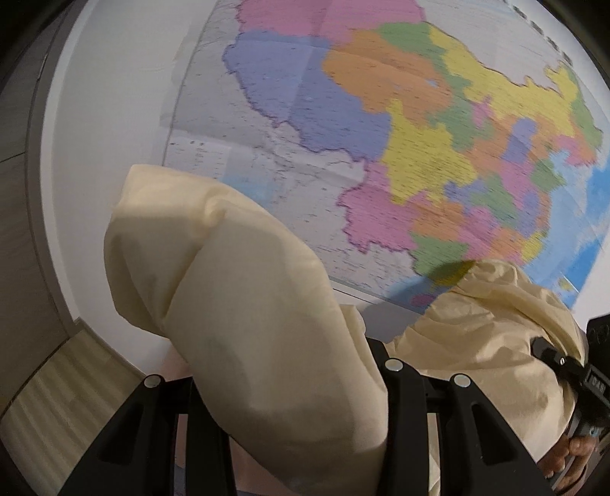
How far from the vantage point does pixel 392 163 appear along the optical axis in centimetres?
29.2

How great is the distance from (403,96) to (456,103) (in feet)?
0.28

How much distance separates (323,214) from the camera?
1.062 ft

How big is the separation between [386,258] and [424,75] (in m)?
0.28

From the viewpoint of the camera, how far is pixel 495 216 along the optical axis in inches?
11.51

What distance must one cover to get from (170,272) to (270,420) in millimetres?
54

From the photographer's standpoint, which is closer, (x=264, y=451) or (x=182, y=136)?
(x=264, y=451)

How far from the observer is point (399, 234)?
315 millimetres

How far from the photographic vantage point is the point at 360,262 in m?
0.34

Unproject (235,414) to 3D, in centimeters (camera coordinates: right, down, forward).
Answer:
(-2.0, 4.5, 5.3)

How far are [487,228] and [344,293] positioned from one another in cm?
26.8

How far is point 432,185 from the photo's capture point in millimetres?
290

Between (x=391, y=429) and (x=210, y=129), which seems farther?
(x=210, y=129)

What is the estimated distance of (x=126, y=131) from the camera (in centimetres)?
32.5

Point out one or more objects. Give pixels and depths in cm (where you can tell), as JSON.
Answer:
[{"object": "large cream garment", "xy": [248, 305]}, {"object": "big coloured map", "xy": [419, 134], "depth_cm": 27.7}]

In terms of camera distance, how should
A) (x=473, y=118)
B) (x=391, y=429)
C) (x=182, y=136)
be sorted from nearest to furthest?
(x=391, y=429) < (x=473, y=118) < (x=182, y=136)

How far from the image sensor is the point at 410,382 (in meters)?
0.07

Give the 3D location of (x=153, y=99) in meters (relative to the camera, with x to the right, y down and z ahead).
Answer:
(-0.323, -0.329, 0.329)
